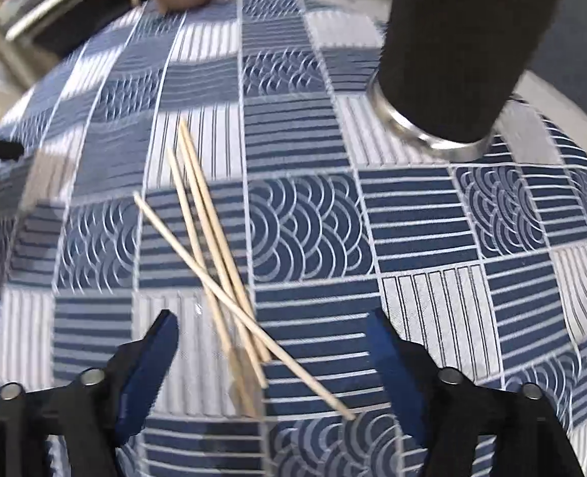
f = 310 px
(1) Tell me the distance between the camera and the spot at pixel (228, 388).
A: 10cm
B: 16cm
Solution: B: 16cm
(2) What's the camera's distance to the spot at pixel (420, 466)?
A: 13cm
B: 28cm
C: 6cm
Solution: A: 13cm
(3) The spot at pixel (25, 112) to the spot at pixel (420, 466), how far?
A: 28cm
B: 52cm
Solution: B: 52cm
(4) Estimate the distance between the camera and the spot at pixel (197, 442).
A: 14cm
B: 7cm
C: 2cm
D: 3cm
Solution: A: 14cm
